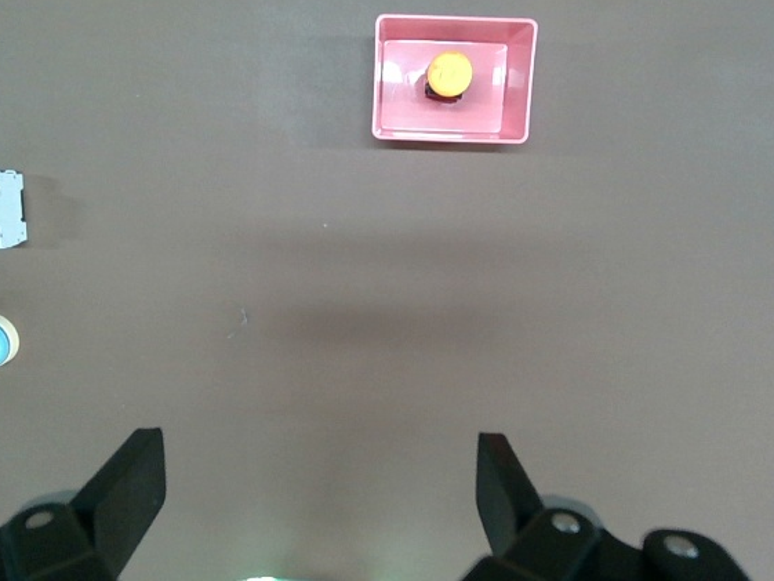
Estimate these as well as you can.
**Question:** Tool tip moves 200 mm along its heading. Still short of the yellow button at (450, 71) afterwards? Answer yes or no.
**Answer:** yes

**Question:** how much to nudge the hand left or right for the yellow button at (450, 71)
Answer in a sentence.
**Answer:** Lining my fingers up with the yellow button at (450, 71) takes a sideways move of 9 cm right.

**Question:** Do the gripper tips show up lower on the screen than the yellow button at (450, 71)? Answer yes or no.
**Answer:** Yes.

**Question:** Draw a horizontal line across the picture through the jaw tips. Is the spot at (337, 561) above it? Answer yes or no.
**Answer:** No.

